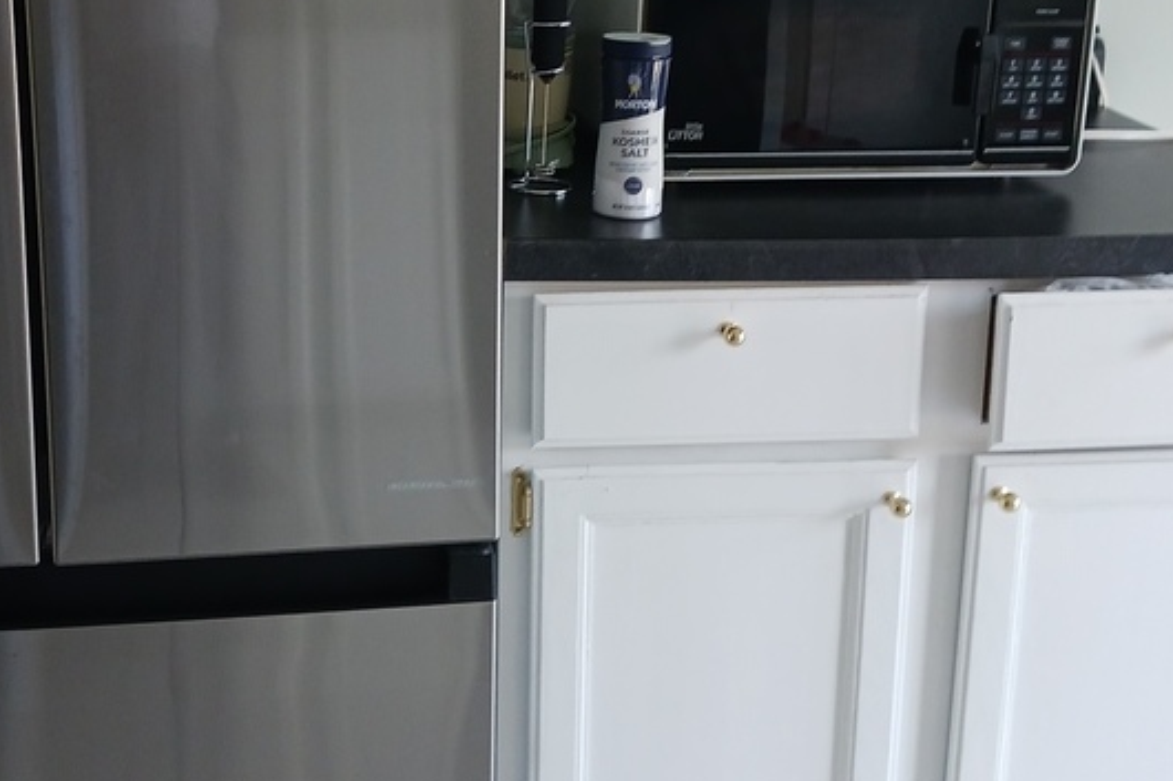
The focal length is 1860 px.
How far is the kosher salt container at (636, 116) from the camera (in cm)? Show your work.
Endpoints: (637, 31), (625, 222)
True span ≈ 19.0 cm
Apparent span = √((637 − 625)² + (222 − 31)²) = 191 px
Distance = focal length × true span ÷ apparent span = 1860 × 19.0 ÷ 191 = 185.0 cm
